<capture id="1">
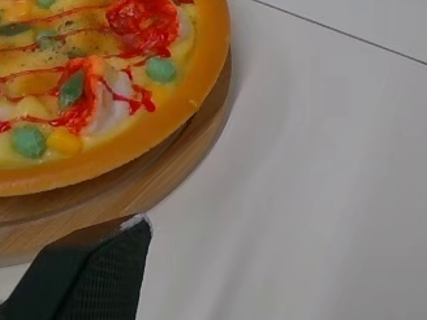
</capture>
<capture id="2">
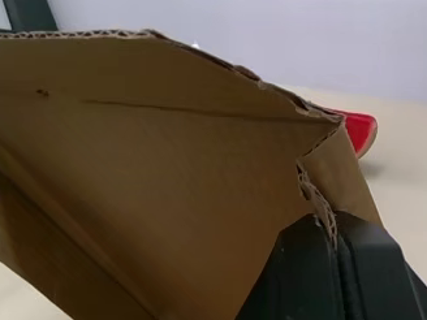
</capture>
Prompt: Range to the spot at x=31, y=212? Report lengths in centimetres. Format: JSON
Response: {"estimate_cm": 23.8}

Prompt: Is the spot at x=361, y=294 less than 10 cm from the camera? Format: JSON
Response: {"estimate": true}

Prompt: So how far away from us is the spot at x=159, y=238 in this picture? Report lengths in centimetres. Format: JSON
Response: {"estimate_cm": 21.3}

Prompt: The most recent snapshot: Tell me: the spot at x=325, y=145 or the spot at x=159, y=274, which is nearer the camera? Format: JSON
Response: {"estimate": "spot at x=325, y=145"}

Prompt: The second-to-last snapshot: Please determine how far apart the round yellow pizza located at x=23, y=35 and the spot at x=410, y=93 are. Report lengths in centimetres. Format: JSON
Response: {"estimate_cm": 17.8}

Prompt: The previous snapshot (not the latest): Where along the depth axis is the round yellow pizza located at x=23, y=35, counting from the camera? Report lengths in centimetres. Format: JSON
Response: {"estimate_cm": 22.0}

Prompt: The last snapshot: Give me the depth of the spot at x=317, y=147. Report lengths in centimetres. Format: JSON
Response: {"estimate_cm": 8.8}

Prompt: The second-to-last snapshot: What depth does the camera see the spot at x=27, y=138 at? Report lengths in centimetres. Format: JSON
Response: {"estimate_cm": 18.8}

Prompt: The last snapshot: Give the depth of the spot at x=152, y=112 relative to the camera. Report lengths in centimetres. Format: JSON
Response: {"estimate_cm": 12.8}

